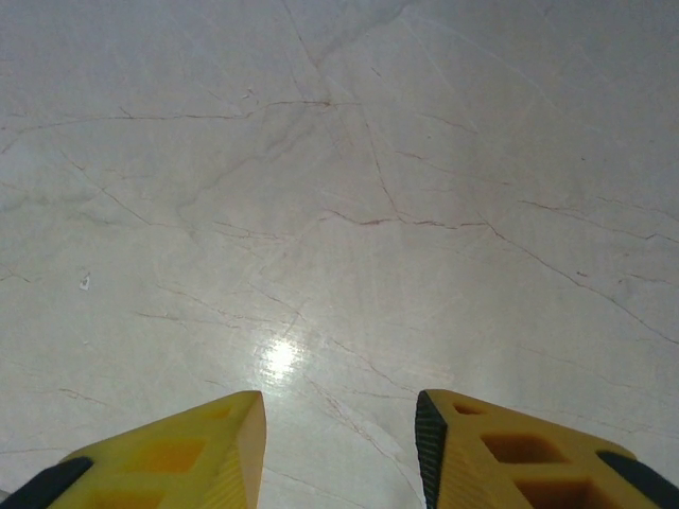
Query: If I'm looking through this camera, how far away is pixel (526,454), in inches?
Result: 2.8 inches
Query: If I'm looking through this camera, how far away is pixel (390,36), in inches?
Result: 6.5 inches
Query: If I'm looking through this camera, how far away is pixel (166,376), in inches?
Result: 8.8 inches
